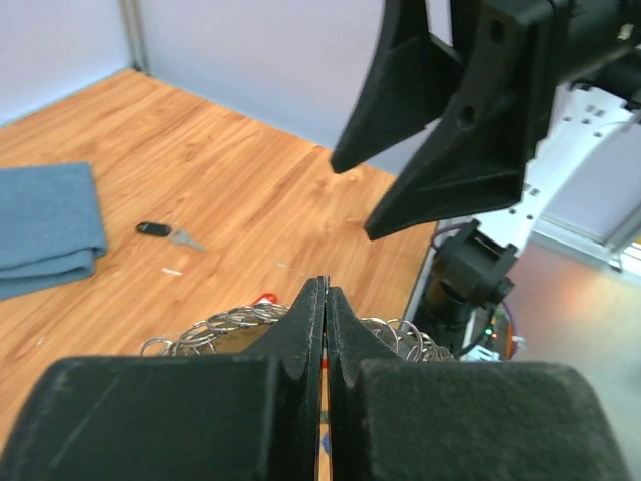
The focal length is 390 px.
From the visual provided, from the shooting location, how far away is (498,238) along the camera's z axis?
416 mm

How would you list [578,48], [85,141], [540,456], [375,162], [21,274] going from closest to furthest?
[540,456], [578,48], [21,274], [85,141], [375,162]

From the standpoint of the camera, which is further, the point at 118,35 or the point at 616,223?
the point at 118,35

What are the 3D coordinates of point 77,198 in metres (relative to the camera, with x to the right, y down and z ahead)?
(-0.344, -0.062, 0.535)

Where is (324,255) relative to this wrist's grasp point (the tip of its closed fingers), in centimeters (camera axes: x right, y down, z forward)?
(-0.3, -0.3, 41.9)

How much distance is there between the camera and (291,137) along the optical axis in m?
0.749

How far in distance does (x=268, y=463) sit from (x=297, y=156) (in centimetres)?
70.2

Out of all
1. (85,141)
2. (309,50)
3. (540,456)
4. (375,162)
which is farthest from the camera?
(375,162)

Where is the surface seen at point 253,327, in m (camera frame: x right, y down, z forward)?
(-0.088, 0.100, 0.471)

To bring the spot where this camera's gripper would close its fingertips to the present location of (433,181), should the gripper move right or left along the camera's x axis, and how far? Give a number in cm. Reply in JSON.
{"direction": "right", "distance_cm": 5.2}

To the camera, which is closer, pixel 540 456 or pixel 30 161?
pixel 540 456

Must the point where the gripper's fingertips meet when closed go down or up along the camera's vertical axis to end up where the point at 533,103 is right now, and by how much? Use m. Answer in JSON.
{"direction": "up", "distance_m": 0.073}

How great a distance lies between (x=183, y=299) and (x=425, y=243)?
1.203 feet

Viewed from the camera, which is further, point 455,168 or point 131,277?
point 131,277

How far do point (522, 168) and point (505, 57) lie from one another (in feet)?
0.202

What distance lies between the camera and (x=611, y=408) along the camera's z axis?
0.486m

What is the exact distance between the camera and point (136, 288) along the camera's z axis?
0.482 meters

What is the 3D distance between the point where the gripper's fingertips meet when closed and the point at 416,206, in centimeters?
7.8

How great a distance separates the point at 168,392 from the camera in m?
0.033

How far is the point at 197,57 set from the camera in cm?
79.9

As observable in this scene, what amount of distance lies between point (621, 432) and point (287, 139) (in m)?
0.665

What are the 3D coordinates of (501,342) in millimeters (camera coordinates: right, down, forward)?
(233, 131, 520)

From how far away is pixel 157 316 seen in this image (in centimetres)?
46.2

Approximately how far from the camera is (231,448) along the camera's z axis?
0.099 ft

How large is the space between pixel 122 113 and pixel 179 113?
0.100 m

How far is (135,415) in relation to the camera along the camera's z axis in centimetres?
3.2

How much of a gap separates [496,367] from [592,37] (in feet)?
0.637
